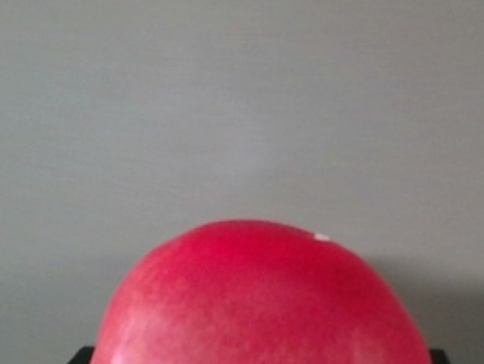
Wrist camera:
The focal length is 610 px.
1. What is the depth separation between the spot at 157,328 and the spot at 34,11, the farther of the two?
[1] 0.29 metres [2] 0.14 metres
2
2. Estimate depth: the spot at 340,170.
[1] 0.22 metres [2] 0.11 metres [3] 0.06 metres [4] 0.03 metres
1
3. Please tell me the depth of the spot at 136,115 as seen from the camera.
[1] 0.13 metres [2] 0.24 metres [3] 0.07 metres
2
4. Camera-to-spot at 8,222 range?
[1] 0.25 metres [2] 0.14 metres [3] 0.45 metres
1
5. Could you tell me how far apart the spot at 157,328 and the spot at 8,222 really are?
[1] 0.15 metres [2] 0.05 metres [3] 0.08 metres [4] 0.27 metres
1
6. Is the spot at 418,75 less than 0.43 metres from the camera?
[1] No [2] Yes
2
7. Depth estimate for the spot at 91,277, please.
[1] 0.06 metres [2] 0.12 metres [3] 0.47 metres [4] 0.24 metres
4
